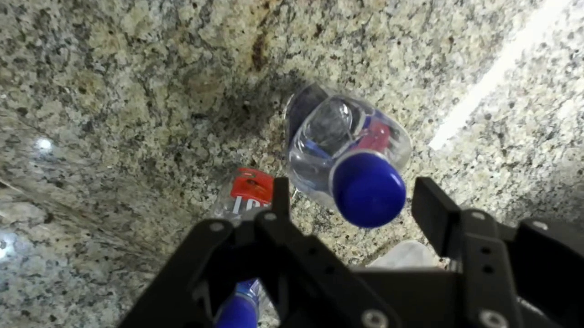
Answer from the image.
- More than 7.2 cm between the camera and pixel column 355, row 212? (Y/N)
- Y
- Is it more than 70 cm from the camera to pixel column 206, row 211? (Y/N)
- N
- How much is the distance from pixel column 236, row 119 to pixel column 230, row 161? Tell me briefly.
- 4.3 cm
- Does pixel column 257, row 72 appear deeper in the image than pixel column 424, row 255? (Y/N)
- N
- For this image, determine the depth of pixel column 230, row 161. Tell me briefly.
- Somewhere near 32.3 cm.
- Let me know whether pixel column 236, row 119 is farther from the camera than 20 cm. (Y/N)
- Y
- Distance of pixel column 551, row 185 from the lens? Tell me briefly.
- 34.5 cm, roughly.
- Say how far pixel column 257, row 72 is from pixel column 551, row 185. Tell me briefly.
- 31.9 cm or so.
